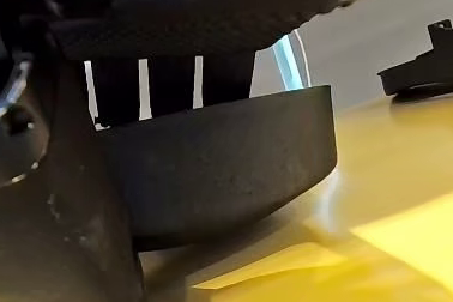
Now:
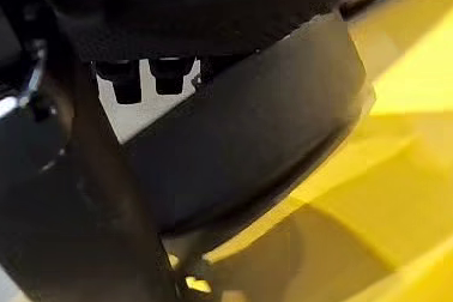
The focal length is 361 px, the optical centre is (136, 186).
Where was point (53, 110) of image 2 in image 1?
on the gripper
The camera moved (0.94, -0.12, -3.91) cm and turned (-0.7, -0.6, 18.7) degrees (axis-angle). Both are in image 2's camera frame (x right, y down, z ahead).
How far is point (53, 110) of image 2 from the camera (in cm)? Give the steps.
Same point in image 1: it moves with the camera, so can't triangulate
Estimated depth ≈ 5.2 cm
